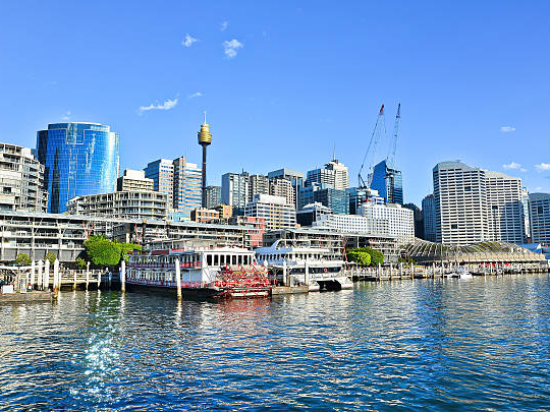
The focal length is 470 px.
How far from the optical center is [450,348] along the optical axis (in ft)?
117

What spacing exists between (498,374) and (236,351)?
1774cm

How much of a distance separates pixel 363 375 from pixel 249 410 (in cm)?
885

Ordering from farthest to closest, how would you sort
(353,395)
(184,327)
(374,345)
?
1. (184,327)
2. (374,345)
3. (353,395)

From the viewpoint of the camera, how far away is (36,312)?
5646cm

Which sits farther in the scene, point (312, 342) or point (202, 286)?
point (202, 286)

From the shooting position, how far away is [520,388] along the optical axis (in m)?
25.9

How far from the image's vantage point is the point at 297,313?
54803 millimetres

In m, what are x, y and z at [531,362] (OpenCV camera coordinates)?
(17.04, 10.46, 31.11)

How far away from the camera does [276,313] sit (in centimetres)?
5465

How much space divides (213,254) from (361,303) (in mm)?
24524

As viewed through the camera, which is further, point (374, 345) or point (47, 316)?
point (47, 316)

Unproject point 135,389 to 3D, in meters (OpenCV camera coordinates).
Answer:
(-7.75, 10.25, 26.38)

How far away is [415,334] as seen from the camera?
138 ft

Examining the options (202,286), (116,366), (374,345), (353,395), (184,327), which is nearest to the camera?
(353,395)

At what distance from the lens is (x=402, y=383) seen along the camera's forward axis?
27.2m

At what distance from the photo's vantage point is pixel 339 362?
3183 cm

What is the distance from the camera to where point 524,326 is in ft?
150

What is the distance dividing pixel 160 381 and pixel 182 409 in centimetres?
519

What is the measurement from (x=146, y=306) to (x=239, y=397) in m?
43.9

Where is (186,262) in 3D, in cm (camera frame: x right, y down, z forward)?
(-1470, 959, 7888)

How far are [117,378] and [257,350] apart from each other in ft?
34.7

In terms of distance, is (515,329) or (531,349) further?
(515,329)
